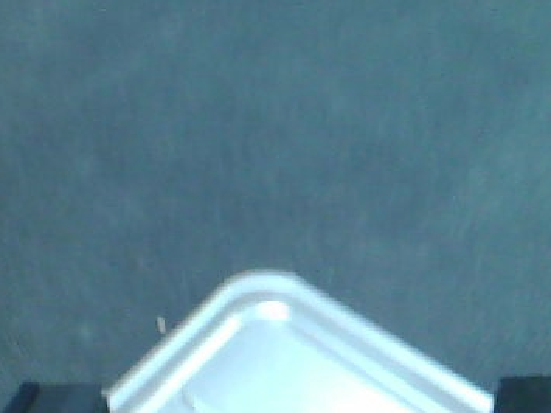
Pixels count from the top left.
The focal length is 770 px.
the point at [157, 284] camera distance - 253 millimeters.
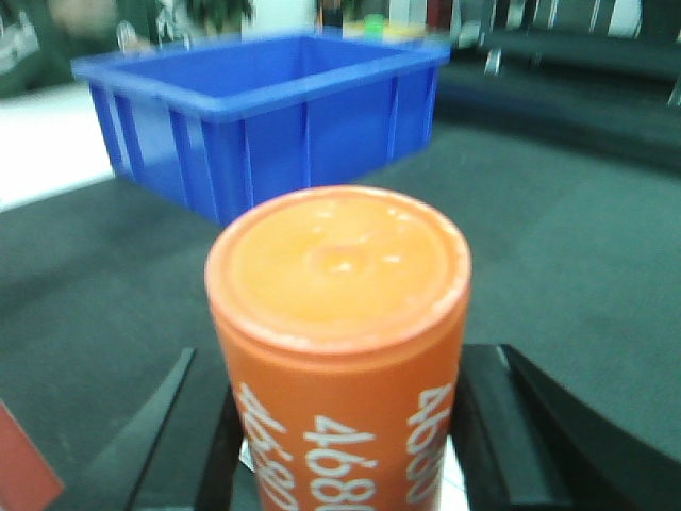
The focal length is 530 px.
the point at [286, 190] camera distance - 733 millimeters.
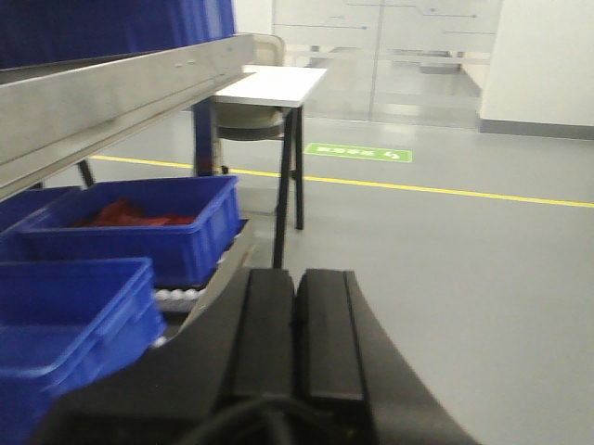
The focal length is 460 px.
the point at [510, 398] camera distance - 1421 millimeters.
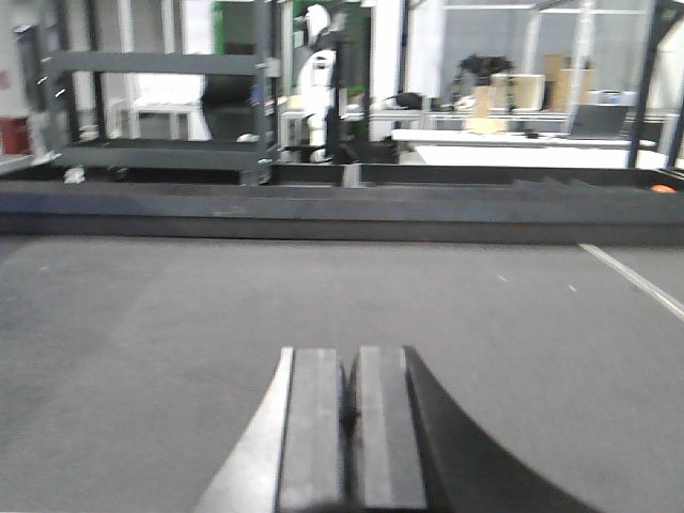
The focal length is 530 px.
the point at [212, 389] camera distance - 525 millimeters.
